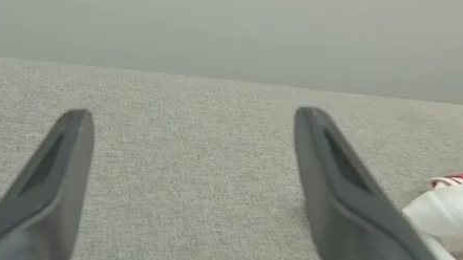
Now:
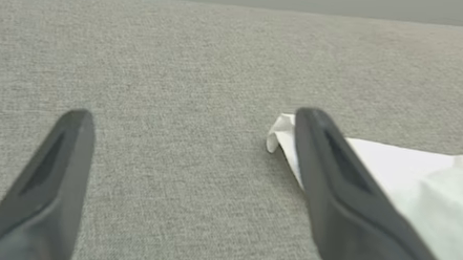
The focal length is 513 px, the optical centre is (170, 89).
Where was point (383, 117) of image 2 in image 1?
[417, 191]
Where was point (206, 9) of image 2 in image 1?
[259, 90]
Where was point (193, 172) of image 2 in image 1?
[254, 230]
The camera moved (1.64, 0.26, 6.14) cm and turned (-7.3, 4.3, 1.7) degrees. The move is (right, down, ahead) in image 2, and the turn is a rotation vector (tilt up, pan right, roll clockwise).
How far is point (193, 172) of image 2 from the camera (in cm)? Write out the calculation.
In image 1: (254, 230)
Lens distortion: small
With the camera's turn undone = (254, 230) rotated by (7.3, -4.3, -1.7) degrees = (216, 159)
Disparity in x = 216 - 193 = 23 px
Pixels from centre = 216 - 170 = 46 px
Depth = (focal length · move right - pixels from centre · move ahead) / disparity = (513 · 1.64 - 46 · 6.14) / 23 = (841.32 - 282.44) / 23 = 558.88 / 23 = 24.3 cm
